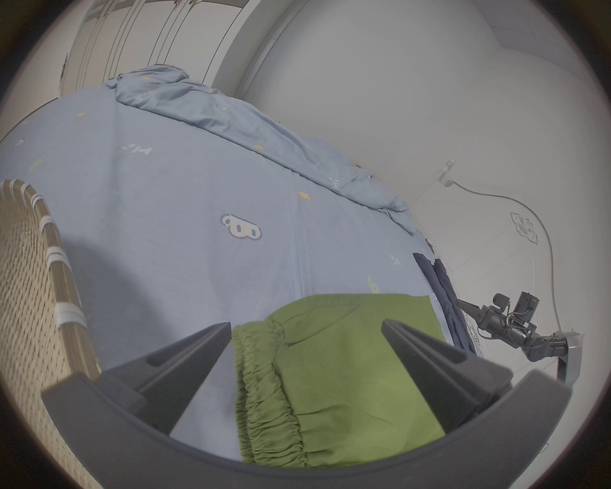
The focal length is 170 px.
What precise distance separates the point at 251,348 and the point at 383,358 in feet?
0.494

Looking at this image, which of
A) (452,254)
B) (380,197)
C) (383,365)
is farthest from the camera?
(452,254)

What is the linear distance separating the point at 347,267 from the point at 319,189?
25.0 centimetres

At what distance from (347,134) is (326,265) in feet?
4.669

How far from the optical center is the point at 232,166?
264 mm

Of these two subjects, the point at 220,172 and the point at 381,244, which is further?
the point at 381,244

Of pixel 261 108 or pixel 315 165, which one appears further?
pixel 261 108

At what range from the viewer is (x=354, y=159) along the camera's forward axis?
1390 mm

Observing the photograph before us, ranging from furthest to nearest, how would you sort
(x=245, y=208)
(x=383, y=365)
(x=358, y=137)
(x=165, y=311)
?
(x=358, y=137), (x=245, y=208), (x=383, y=365), (x=165, y=311)

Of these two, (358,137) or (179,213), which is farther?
(358,137)

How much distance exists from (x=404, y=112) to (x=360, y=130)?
0.448 metres

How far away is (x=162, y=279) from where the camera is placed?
0.105 meters

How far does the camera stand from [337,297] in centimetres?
19.1

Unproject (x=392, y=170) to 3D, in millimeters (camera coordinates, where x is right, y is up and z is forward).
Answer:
(884, 758, 1494)

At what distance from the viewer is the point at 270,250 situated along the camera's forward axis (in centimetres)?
19.5

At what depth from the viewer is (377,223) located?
534 millimetres

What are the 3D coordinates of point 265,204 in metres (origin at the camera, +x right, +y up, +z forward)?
(-0.063, 0.062, 0.247)

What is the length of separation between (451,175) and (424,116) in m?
0.700

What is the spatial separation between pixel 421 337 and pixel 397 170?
1721 mm

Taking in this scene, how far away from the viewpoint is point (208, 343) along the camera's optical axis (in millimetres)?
65

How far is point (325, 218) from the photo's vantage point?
0.330 meters

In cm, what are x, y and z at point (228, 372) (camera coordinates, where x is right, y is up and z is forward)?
(-5.6, -9.3, 9.3)

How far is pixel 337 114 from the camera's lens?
3.616 ft
